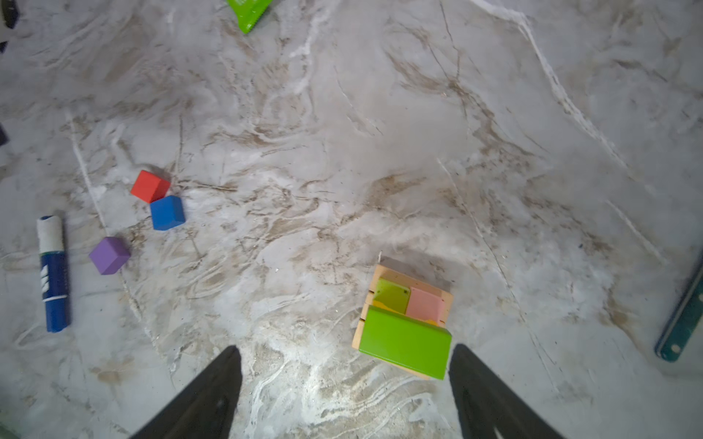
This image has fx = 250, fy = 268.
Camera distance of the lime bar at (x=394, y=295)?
8.6 inches
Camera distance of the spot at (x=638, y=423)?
8.2 inches
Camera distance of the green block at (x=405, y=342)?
6.7 inches
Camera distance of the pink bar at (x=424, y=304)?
8.5 inches
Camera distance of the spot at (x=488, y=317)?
9.2 inches
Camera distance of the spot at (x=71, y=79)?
13.5 inches
